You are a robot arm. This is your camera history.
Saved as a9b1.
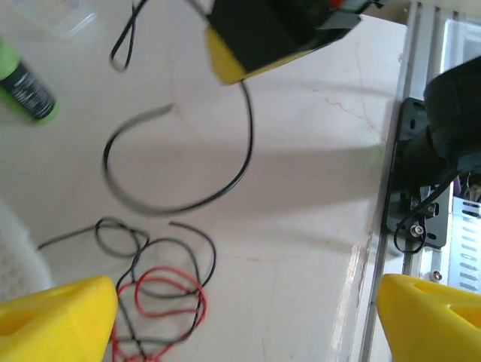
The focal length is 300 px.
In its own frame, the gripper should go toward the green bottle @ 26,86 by 24.8 cm to the left and 2.3 cm up.
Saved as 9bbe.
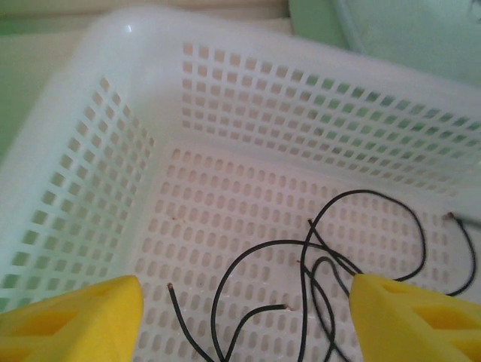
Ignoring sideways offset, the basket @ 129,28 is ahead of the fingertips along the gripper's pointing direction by 12.2 cm.
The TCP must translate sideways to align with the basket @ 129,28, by 6.7 cm to the left.
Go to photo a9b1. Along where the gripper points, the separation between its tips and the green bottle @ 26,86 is 27.5 cm.
